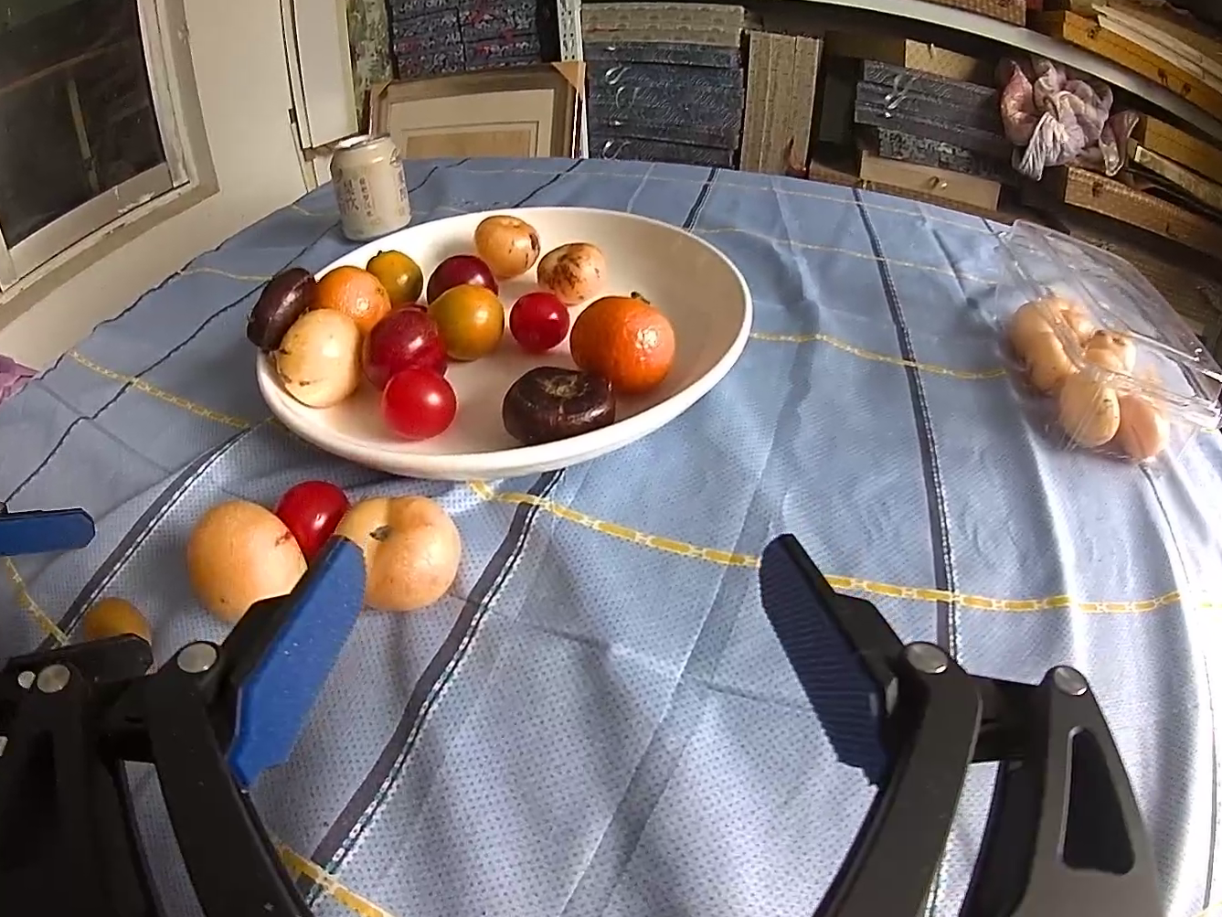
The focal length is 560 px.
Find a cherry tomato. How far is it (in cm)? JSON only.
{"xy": [419, 405], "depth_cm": 22.3}
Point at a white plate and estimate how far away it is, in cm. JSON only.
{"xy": [658, 261], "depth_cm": 33.8}
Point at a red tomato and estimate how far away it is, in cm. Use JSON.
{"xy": [313, 508], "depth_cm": 18.4}
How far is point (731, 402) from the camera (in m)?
0.258
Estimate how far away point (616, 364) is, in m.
0.226
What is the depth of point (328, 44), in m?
1.265
